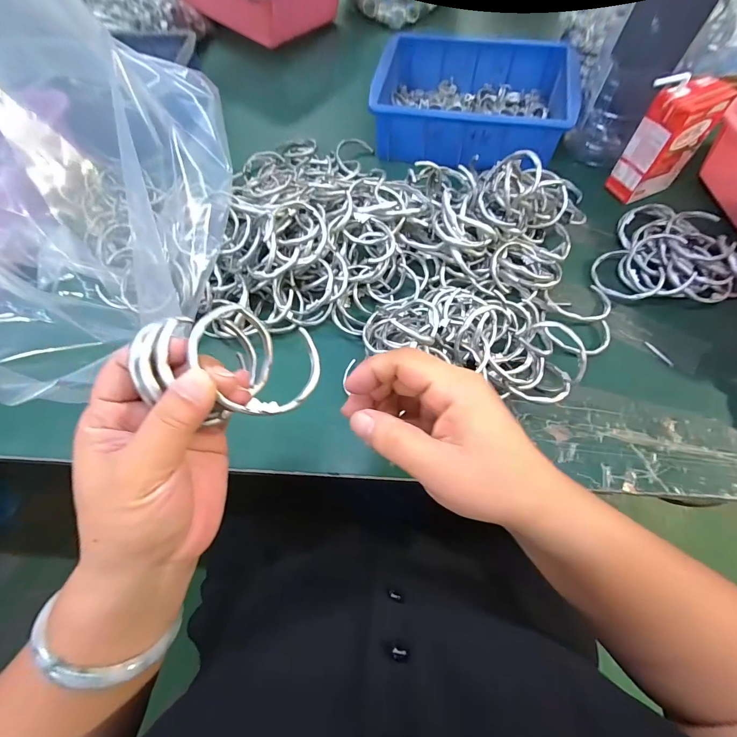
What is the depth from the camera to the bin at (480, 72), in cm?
48.7
